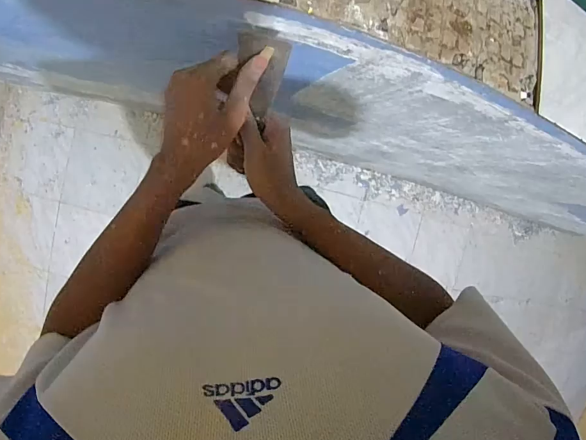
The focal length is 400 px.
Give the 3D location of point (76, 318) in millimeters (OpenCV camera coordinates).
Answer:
(-217, 104, 348)

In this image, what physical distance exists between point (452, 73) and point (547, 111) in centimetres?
13.4

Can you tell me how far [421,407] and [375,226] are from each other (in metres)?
1.507

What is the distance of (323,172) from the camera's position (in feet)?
5.218

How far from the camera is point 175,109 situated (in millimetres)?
347

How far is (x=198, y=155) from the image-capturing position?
36.1 centimetres

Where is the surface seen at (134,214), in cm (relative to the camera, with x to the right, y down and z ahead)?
(-15.3, -0.5, 36.2)

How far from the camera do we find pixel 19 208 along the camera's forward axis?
133.9 centimetres

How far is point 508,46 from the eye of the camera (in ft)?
1.154

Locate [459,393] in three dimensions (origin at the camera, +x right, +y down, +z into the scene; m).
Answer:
(0.103, 0.103, 0.206)

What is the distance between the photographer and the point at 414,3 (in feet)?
1.057

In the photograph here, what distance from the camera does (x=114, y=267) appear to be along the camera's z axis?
353mm

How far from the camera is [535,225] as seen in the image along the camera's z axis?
6.270ft

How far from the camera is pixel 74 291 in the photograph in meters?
0.361
